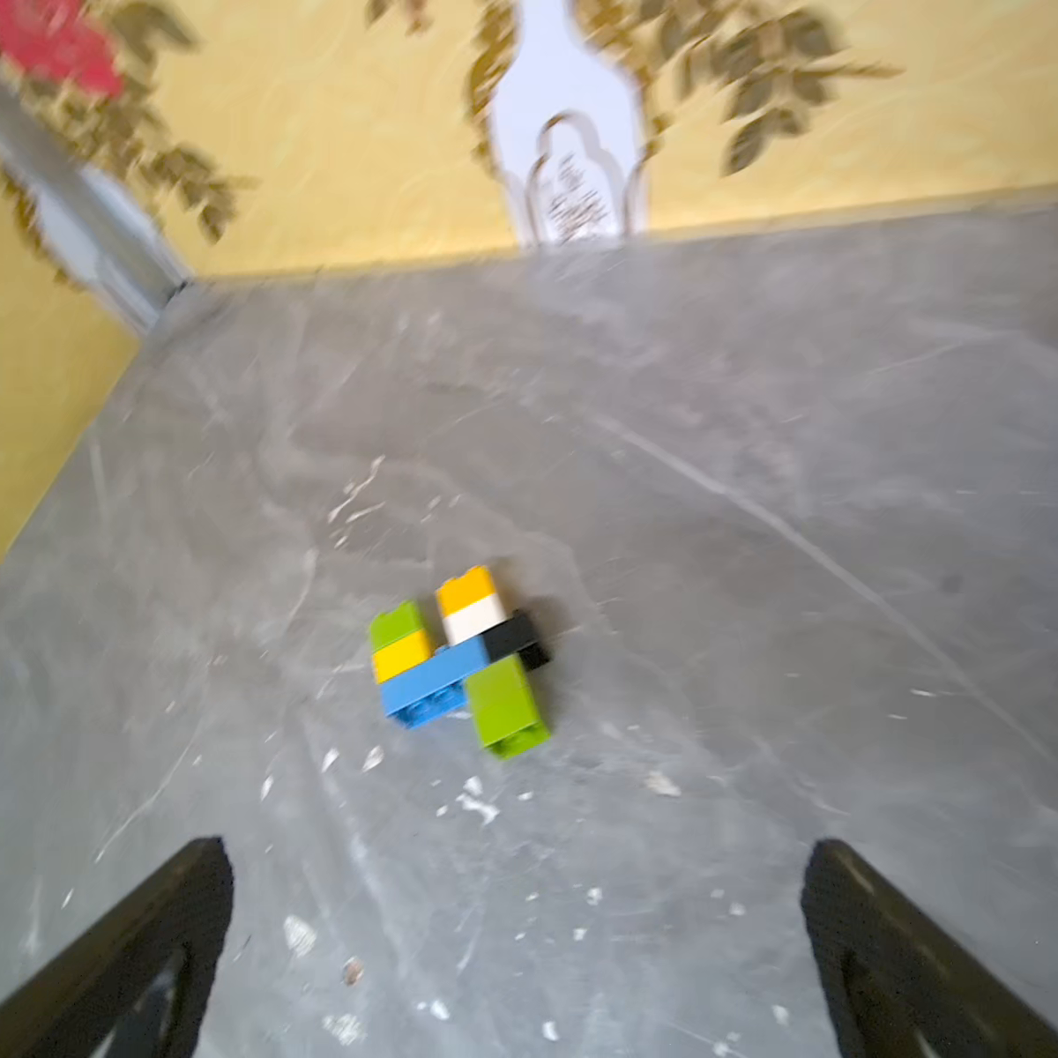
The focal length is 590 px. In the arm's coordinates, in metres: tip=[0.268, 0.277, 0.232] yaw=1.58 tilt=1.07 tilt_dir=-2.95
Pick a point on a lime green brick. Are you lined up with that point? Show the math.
Lime green brick: pixel (498, 689)
Where the gripper would land if it went straight down: (657, 919)
Gap right in the picture ≈ -0.065 m
Gap up in the picture ≈ 0.096 m
Picture right, in the arm's axes = (cos(yaw), sin(yaw)) = (cos(1.58), sin(1.58)) = (-0.009, 1.000)
Picture up, in the arm's axes = (-sin(yaw), cos(yaw)) = (-1.000, -0.009)
Move = gap right × picture right + gap up × picture up = -0.065 × (-0.009, 1.000) + 0.096 × (-1.000, -0.009) = (-0.095, -0.066) m
Target = tip + move = (0.268, 0.277) + (-0.095, -0.066) = (0.173, 0.211) m
Length of the move = √((-0.095)² + (-0.066)²) = 0.116 m
Lined up (within 0.02 m)? 0.116 ≥ 0.02, so no
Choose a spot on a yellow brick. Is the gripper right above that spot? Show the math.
Yellow brick: pixel (410, 648)
Where the gripper would land if it went straight down: (657, 919)
Gap right in the picture ≈ -0.121 m
Gap up in the picture ≈ 0.124 m
Picture right, in the arm's axes = (cos(yaw), sin(yaw)) = (cos(1.58), sin(1.58)) = (-0.009, 1.000)
Picture up, in the arm's axes = (-sin(yaw), cos(yaw)) = (-1.000, -0.009)
Move = gap right × picture right + gap up × picture up = -0.121 × (-0.009, 1.000) + 0.124 × (-1.000, -0.009) = (-0.123, -0.122) m
Target = tip + move = (0.268, 0.277) + (-0.123, -0.122) = (0.145, 0.155) m
Length of the move = √((-0.123)² + (-0.122)²) = 0.173 m
Lined up (within 0.02 m)? 0.173 ≥ 0.02, so no
